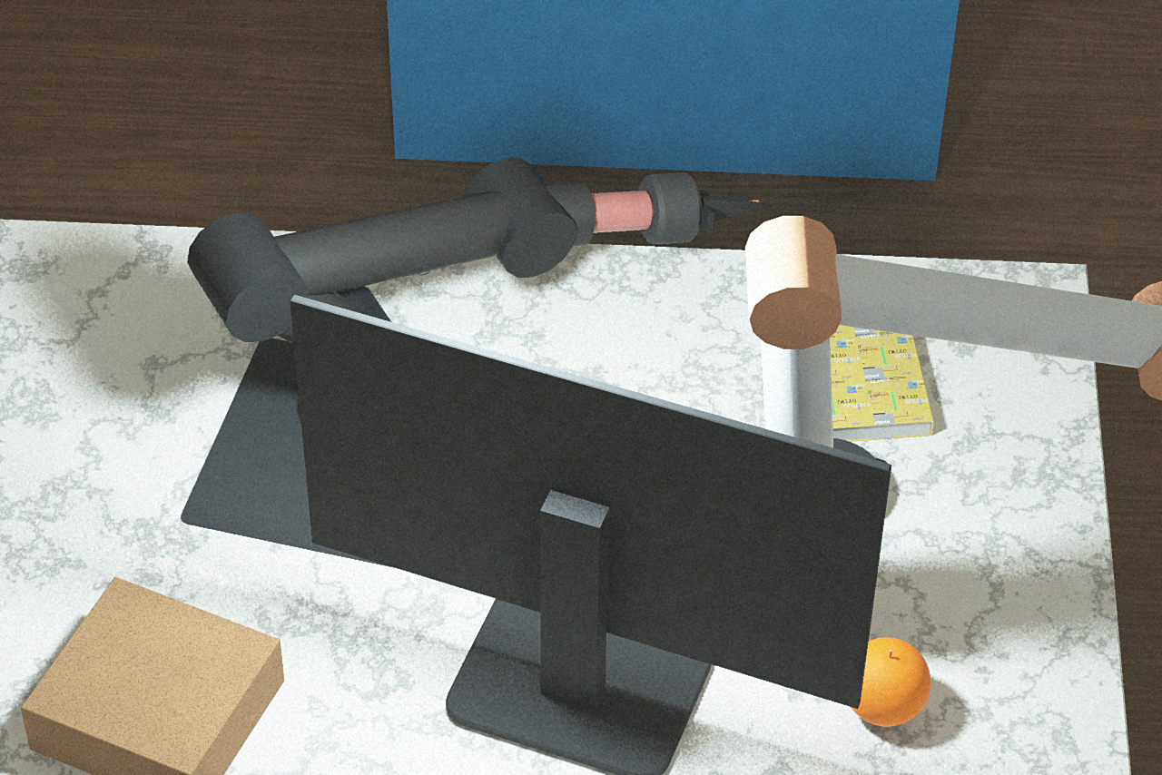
What's the distance to the spot at pixel x=30, y=642 from the camera position?
About 2.86 m
Can you see whether the box at x=152, y=688 or the spot at pixel x=723, y=95 is farther from the camera?
The spot at pixel x=723, y=95
i need the depth for the monitor at x=587, y=534
About 2.60 m
Depth reading at the spot at pixel x=885, y=423?
About 3.02 m
